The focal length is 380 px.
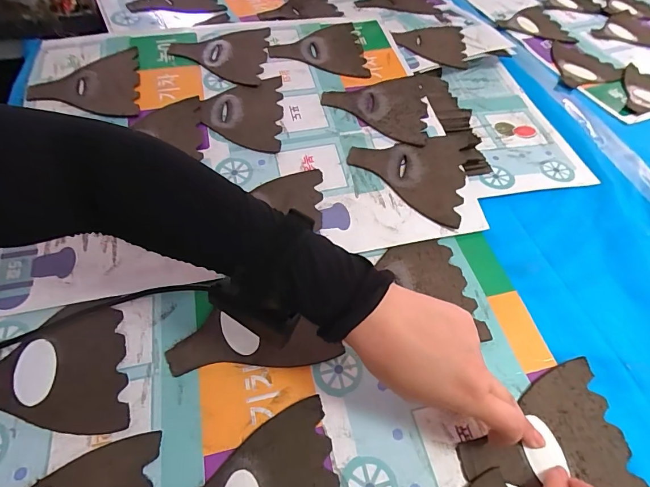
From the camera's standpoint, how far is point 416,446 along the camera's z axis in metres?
0.280

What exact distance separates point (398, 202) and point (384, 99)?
0.491 ft

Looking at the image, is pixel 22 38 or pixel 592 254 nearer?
pixel 592 254

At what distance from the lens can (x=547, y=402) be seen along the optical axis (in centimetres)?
30.1

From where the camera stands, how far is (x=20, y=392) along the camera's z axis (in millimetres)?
283

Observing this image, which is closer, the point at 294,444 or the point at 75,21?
the point at 294,444

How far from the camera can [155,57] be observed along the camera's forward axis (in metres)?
0.487

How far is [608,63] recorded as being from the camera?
0.596m

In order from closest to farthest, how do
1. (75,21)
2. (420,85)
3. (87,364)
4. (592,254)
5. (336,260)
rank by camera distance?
(336,260) < (87,364) < (592,254) < (420,85) < (75,21)

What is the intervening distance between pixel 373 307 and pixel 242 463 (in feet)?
0.478

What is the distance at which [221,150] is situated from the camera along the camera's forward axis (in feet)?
1.378

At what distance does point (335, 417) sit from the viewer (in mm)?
289

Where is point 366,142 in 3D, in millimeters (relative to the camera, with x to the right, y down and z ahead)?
(47, -113, 430)

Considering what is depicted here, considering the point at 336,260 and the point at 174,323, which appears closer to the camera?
the point at 336,260

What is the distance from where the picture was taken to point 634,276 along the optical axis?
37.8cm

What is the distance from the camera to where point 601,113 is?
52.1 cm

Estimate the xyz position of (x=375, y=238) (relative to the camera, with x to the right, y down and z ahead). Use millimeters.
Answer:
(50, -5, 377)

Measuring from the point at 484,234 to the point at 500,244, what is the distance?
0.017m

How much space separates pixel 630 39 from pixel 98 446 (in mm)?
919

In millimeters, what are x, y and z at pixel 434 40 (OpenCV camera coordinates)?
(160, -297, 557)

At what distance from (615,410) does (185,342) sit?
1.134 feet

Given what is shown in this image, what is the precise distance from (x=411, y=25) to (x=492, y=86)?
0.500 feet

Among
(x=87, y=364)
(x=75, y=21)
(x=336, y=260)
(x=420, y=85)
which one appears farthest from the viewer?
(x=75, y=21)
